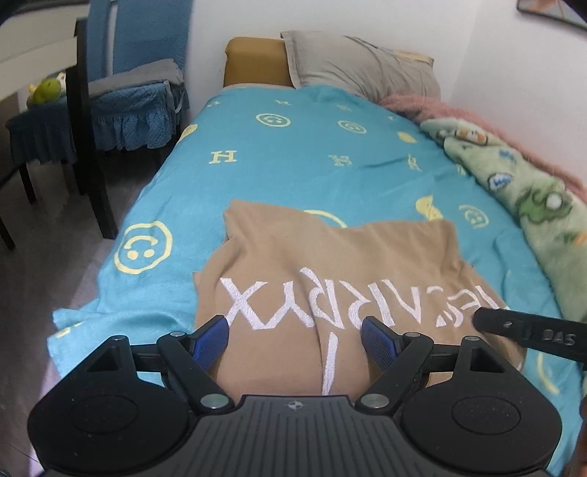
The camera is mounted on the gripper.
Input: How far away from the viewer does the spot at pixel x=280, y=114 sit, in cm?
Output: The camera sees the spot at pixel x=280, y=114 at a depth of 58.7 centimetres.
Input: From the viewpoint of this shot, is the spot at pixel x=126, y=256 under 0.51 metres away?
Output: Yes
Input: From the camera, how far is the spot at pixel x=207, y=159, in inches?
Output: In this image, the depth of the spot at pixel x=207, y=159 is roughly 15.3 inches.
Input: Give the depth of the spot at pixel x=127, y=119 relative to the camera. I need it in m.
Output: From where the picture was taken, the spot at pixel x=127, y=119 is about 0.693 metres away.
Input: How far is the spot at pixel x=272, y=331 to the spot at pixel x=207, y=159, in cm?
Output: The real-world distance between the spot at pixel x=272, y=331 and the spot at pixel x=207, y=159 is approximately 33.1 centimetres.
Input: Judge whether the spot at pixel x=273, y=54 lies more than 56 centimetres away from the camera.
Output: Yes
